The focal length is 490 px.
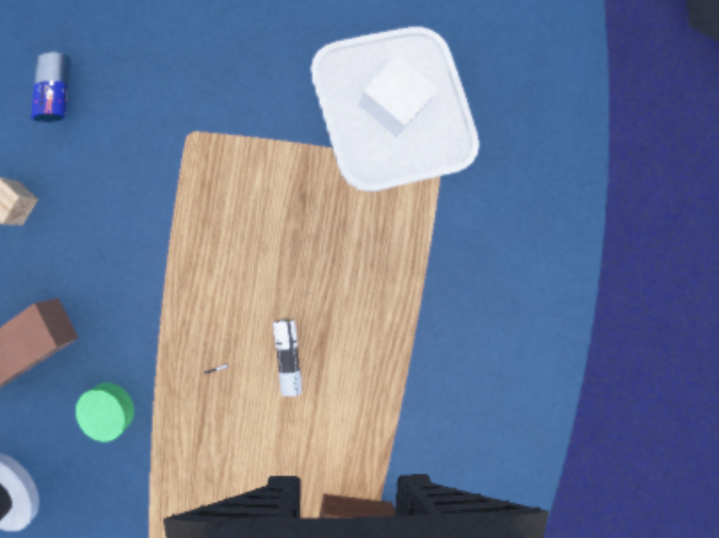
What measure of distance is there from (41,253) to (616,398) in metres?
1.352

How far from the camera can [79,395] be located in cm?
40.5

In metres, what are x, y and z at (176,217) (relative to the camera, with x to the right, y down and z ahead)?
(-0.159, -0.048, 0.408)

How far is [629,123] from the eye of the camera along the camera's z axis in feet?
3.864

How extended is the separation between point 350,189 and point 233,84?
14.2 centimetres

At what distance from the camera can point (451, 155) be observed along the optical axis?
0.425 m

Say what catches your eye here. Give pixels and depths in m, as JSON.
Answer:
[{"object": "block", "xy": [15, 348], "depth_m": 0.354}, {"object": "cylinder", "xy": [105, 411], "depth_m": 0.383}, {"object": "tray", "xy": [373, 144], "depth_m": 0.419}, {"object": "cube", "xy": [396, 96], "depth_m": 0.376}, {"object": "battery", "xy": [288, 357], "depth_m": 0.403}]

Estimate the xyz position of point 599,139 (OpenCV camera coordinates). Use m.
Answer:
(0.240, -0.134, 0.443)

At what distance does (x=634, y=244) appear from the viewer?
1.191 m

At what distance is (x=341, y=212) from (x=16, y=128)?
33.3cm

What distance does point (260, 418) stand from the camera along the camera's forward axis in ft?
1.382

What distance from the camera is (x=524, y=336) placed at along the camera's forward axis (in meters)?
0.443

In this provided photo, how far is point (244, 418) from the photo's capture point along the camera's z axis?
1.378 ft

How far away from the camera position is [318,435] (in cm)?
42.7
